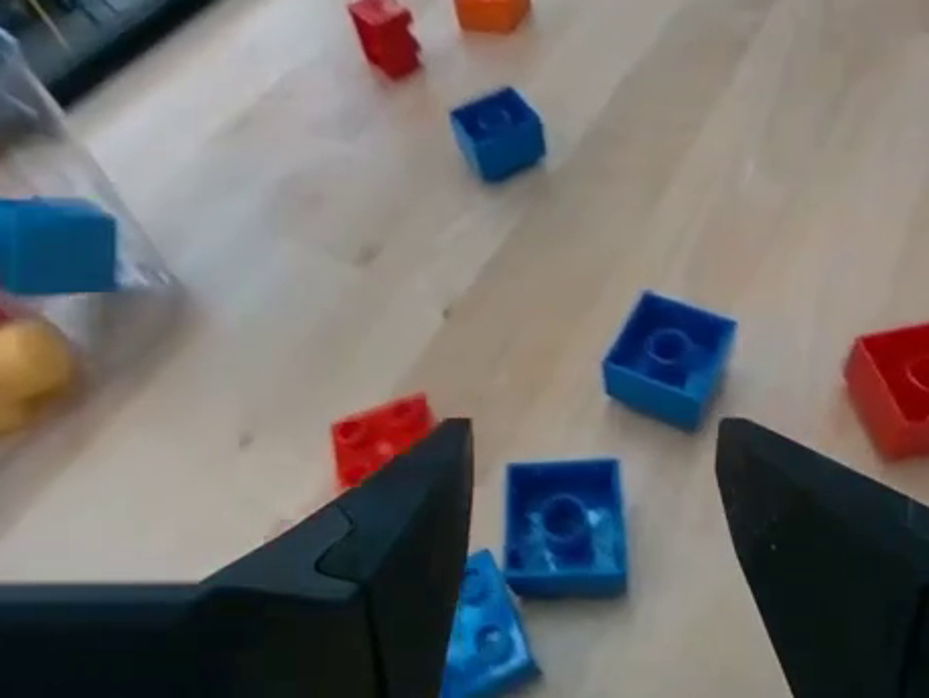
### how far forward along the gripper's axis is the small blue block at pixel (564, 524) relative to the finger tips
Looks like 5.5 cm.

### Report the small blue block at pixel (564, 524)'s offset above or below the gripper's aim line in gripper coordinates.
Go 5.4 cm down.

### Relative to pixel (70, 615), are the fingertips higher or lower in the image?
The fingertips are higher in the image.

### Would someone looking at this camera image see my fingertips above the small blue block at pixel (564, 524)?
Yes.

